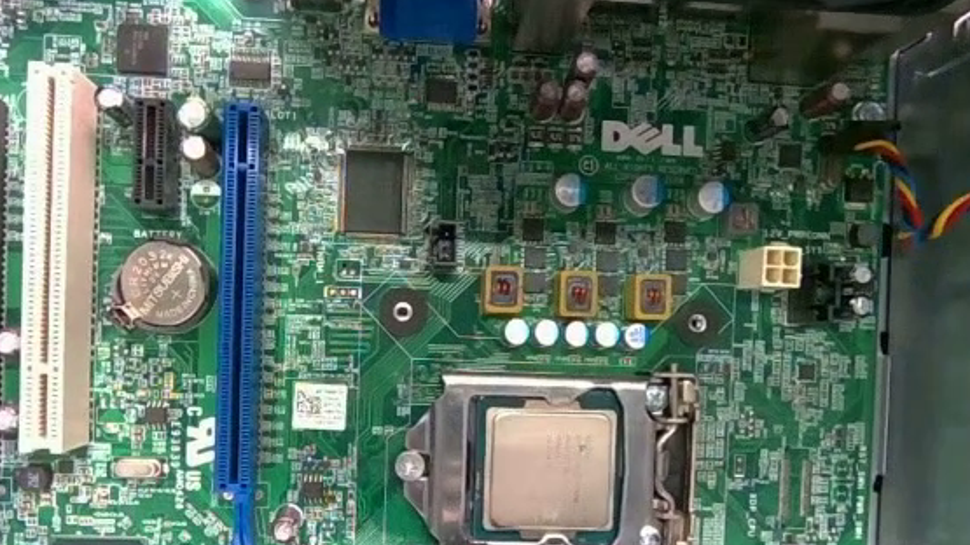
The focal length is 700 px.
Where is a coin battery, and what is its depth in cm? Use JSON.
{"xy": [159, 289], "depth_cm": 16.1}
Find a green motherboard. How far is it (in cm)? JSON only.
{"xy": [483, 238], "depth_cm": 17.3}
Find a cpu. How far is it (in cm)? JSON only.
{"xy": [551, 467], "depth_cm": 17.0}
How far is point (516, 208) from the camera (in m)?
0.174
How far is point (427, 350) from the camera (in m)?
0.173
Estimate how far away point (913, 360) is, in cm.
18.2
